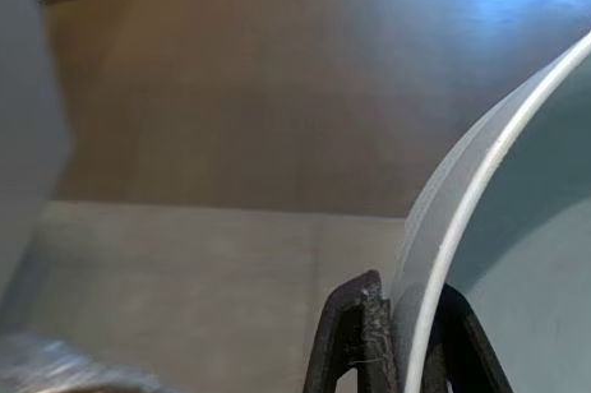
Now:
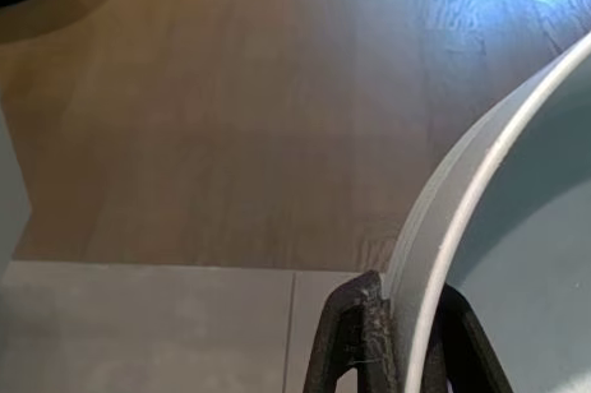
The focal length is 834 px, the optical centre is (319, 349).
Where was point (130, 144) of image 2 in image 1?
[164, 98]
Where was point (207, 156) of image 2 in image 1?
[238, 110]
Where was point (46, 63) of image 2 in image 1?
[84, 23]
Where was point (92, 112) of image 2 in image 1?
[128, 69]
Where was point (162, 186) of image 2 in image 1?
[195, 137]
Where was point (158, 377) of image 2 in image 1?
[191, 306]
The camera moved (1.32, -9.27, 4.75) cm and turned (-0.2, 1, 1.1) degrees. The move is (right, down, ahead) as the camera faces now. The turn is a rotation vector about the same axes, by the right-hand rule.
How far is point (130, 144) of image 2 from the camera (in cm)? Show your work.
In image 1: (164, 98)
Lens distortion: small
Without the rotation = (164, 98) rotated by (0.2, -1, -1.1) degrees = (144, 97)
Shift in y = 97 - 144 = -47 px
Pixels from centre = 97 - 349 = -252 px
Depth = (focal length * move down - pixels from centre * move ahead) / shift = (834 * (-9.27) - (-252) * 4.75) / (-47) = (-7731.18 - (-1197)) / (-47) = -6534.18 / (-47) = 139.0 cm
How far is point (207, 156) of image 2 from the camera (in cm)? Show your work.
In image 1: (238, 110)
Lens distortion: small
Without the rotation = (238, 110) rotated by (0.2, -1, -1.1) degrees = (219, 108)
Shift in y = 108 - 156 = -48 px
Pixels from centre = 108 - 349 = -241 px
Depth = (focal length * move down - pixels from centre * move ahead) / shift = (834 * (-9.27) - (-241) * 4.75) / (-48) = (-7731.18 - (-1144.75)) / (-48) = -6586.43 / (-48) = 137.2 cm
